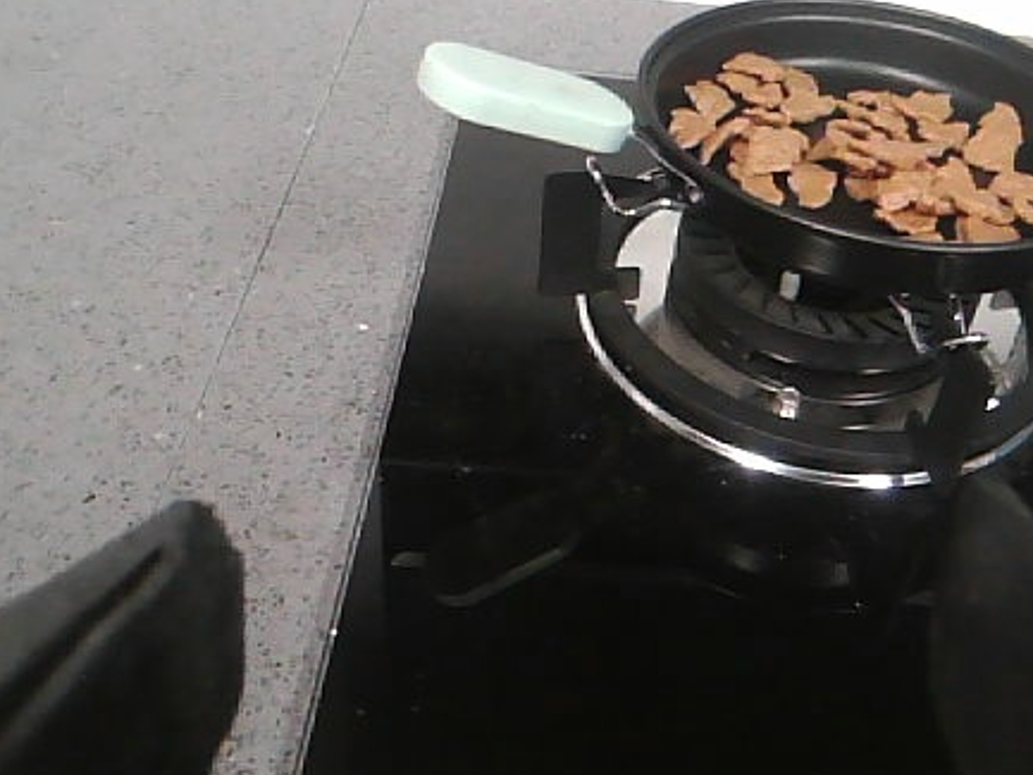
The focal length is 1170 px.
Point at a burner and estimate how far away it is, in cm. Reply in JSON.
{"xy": [788, 375], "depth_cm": 38.4}
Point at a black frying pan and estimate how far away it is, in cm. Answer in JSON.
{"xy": [855, 44], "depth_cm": 45.3}
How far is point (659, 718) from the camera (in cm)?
30.4
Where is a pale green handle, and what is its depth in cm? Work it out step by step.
Pixel: (502, 91)
Edge pixels: (418, 69), (630, 128)
Span in the image = √((630 - 418)² + (128 - 69)²) = 220 px
Real span ≈ 6.1 cm
Depth = focal length · real span / span in the image = 1170 · 6.1 / 220 = 32.4 cm
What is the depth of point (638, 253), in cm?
43.3
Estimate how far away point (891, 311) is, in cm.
38.8
